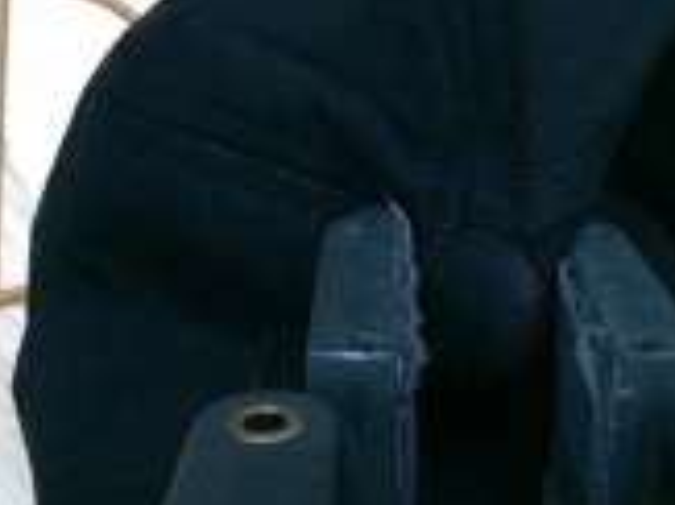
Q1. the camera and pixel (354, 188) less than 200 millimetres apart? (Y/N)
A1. Y

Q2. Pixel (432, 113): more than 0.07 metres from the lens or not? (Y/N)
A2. Y

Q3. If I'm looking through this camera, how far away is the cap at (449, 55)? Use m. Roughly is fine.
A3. About 0.10 metres

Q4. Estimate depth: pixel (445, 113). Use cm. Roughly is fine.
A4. About 10 centimetres

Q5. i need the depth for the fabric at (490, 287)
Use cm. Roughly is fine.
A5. About 9 centimetres

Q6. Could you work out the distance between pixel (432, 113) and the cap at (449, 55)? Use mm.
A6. About 7 millimetres

